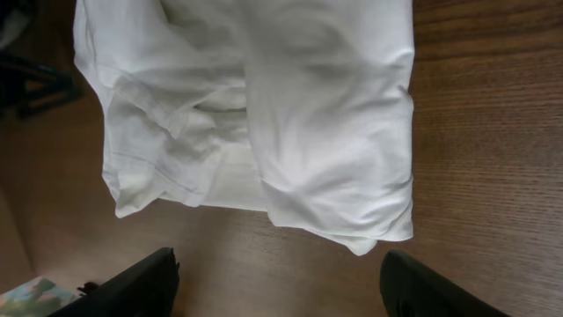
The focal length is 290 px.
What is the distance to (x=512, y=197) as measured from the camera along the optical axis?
0.549 ft

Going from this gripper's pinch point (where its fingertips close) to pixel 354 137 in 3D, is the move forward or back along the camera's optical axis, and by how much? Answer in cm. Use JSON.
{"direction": "forward", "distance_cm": 8.0}

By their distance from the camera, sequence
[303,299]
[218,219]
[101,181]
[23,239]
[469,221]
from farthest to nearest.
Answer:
[23,239] → [101,181] → [218,219] → [303,299] → [469,221]

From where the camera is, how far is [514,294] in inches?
7.06

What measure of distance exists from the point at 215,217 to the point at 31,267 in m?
0.735

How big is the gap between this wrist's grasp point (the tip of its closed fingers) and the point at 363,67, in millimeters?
127

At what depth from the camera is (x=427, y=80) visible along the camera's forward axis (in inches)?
6.90

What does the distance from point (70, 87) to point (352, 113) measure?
1.019 feet

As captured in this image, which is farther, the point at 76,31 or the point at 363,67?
the point at 76,31

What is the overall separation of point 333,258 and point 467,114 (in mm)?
150

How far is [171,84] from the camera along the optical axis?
0.940 ft

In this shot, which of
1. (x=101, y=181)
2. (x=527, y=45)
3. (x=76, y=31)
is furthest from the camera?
(x=101, y=181)

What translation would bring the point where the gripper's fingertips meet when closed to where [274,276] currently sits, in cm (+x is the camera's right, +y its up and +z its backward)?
(-0.5, -8.5, -19.3)

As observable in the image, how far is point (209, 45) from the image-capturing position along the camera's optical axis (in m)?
0.249

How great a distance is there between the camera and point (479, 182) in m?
0.174

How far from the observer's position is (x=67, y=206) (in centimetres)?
52.8

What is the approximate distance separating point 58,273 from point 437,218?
2.643ft

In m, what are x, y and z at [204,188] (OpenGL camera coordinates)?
(-0.080, -0.034, -0.308)

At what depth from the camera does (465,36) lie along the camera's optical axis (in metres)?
0.160

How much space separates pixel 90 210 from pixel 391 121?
508mm

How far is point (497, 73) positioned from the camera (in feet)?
0.514

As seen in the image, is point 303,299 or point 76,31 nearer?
point 303,299

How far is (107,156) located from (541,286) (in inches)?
17.67

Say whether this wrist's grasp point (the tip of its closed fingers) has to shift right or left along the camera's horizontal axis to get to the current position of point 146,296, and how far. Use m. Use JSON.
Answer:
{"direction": "left", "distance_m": 0.034}

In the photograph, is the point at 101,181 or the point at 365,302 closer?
the point at 365,302

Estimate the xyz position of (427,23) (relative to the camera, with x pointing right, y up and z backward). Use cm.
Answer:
(8.8, 8.0, -16.8)

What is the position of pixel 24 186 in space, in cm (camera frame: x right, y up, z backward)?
(-56.5, -6.4, -62.7)
